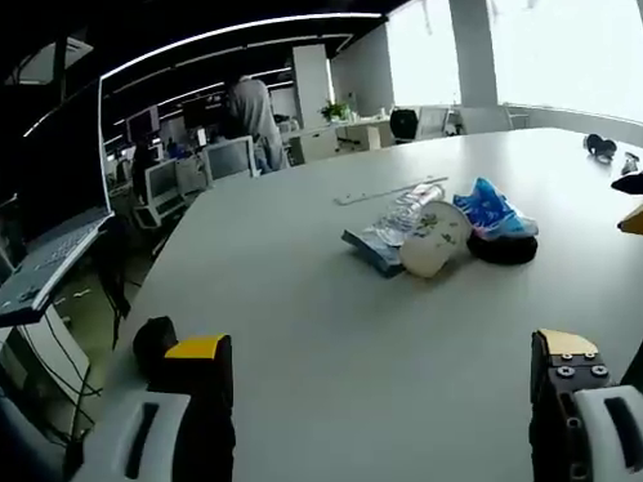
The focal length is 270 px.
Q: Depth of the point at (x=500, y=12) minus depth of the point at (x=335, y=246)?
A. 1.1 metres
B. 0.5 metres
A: A
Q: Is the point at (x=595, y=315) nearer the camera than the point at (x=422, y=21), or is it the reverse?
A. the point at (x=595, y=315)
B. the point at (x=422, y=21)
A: A
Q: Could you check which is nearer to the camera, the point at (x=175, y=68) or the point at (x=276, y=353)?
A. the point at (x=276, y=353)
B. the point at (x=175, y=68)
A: A
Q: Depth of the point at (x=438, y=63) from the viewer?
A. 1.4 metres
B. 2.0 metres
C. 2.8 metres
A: C
